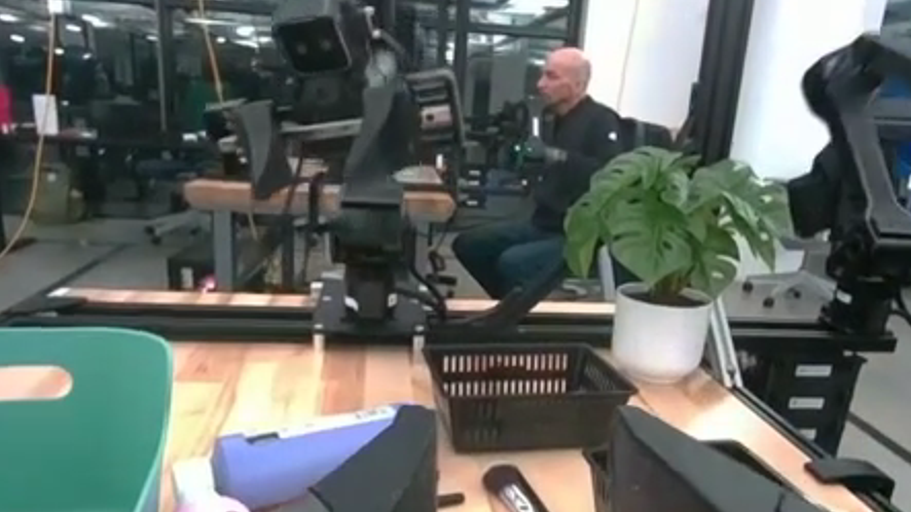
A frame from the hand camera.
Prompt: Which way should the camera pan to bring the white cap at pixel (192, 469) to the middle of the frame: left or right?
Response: left

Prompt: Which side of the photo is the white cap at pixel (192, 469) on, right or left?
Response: left

